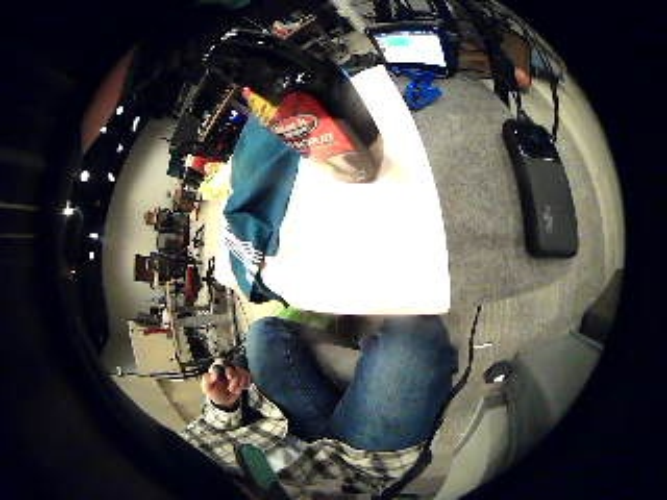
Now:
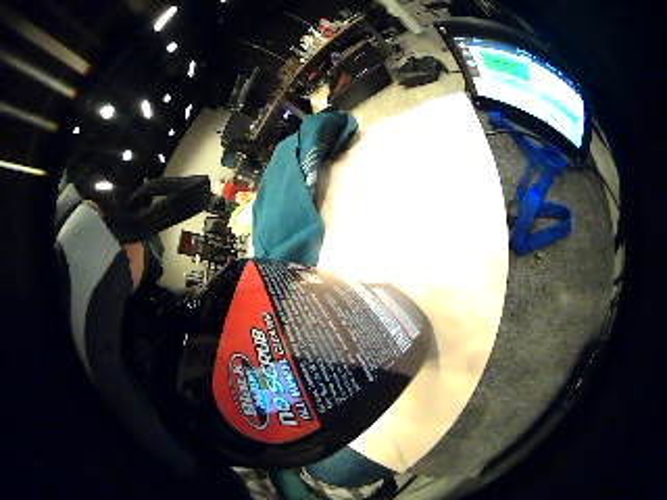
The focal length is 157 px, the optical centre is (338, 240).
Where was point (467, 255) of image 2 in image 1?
[387, 120]
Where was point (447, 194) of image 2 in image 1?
[371, 105]
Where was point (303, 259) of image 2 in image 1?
[284, 169]
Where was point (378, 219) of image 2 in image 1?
hidden
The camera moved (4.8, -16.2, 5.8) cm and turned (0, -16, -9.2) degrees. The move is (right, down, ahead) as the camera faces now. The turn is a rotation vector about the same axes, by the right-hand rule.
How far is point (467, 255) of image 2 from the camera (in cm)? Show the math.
In image 1: (387, 120)
Lens distortion: too large to triangulate
Depth ≈ 9.2 cm
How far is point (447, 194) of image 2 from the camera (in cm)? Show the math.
In image 1: (371, 105)
Lens distortion: too large to triangulate
Depth ≈ 11.1 cm
